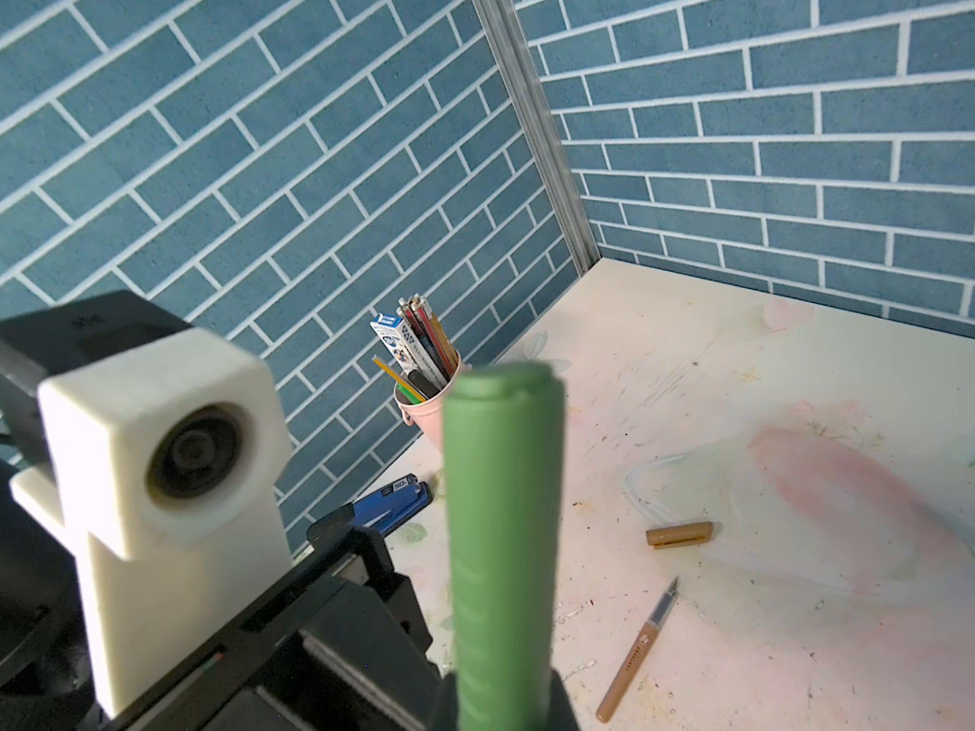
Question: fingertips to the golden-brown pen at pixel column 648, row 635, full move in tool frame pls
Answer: Right by 12.8 cm, down by 25.3 cm and forward by 22.8 cm

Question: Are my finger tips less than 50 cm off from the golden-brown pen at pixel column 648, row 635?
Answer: Yes

